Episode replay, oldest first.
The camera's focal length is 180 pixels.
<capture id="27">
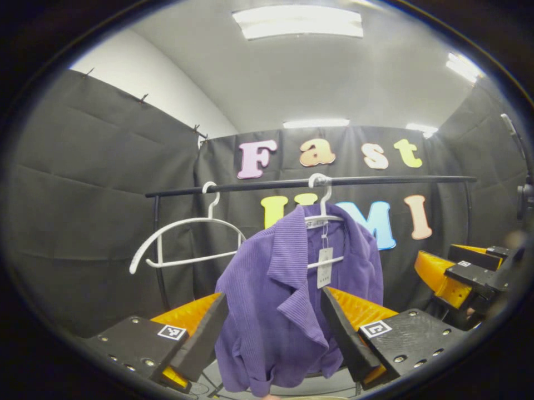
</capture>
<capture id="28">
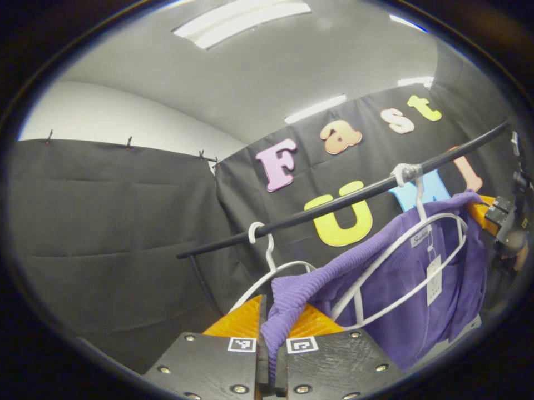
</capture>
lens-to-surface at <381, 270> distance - 152 mm
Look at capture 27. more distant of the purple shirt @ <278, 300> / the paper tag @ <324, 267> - The paper tag
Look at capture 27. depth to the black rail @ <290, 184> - 378 mm
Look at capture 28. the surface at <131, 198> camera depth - 761 mm
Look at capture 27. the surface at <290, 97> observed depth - 2103 mm
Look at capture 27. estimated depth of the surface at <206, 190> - 413 mm
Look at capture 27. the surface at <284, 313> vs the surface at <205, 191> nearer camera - The surface at <284, 313>
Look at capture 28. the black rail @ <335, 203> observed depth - 247 mm
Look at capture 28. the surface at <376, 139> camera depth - 813 mm
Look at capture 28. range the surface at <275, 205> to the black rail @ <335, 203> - 829 mm
